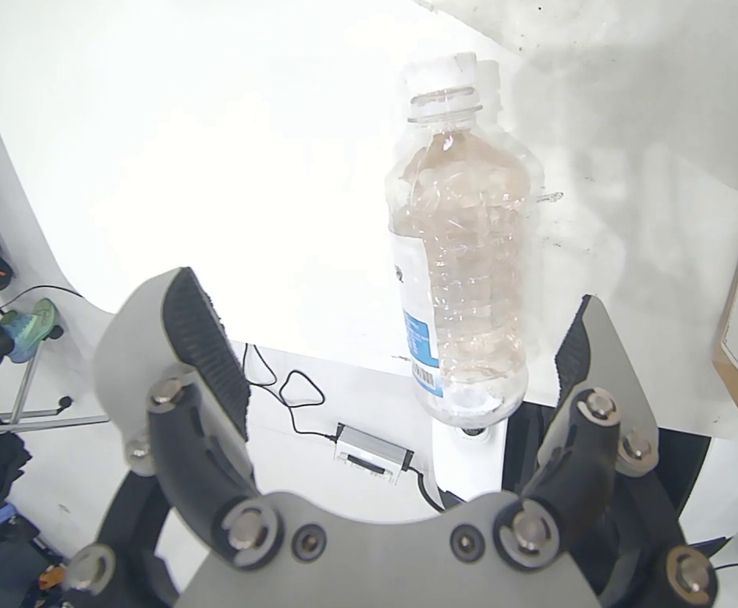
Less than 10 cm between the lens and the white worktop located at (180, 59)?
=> No
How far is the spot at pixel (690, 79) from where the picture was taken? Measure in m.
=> It's about 0.138 m away.
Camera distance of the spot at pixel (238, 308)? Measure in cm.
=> Maybe 31.1 cm.
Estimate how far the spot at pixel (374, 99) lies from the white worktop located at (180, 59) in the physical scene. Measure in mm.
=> Around 124 mm, point to point.
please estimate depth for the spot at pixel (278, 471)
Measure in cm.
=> It's 165.3 cm away.
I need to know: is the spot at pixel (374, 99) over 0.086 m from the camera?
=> Yes
